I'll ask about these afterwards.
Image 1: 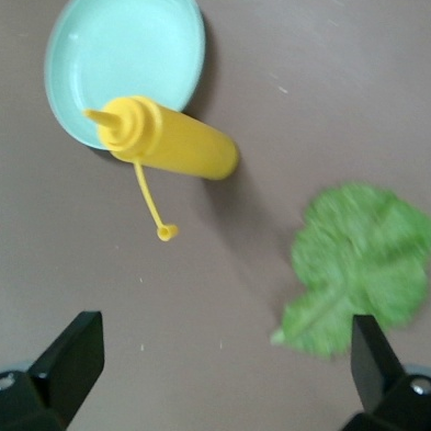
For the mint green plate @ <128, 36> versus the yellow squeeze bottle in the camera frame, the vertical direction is up.
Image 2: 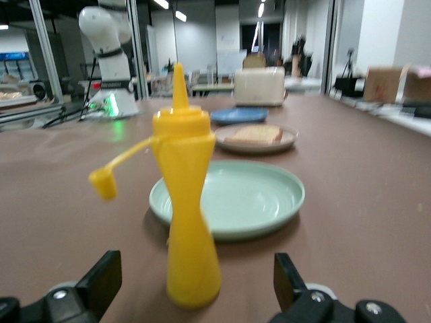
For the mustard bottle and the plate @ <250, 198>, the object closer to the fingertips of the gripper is the mustard bottle.
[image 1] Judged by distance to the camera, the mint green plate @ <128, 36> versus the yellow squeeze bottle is farther.
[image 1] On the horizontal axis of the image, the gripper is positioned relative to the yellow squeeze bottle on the right.
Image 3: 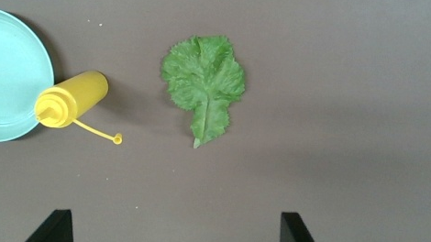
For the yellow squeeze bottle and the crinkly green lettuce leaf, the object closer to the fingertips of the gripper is the yellow squeeze bottle.
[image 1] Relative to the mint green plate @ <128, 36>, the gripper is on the right.
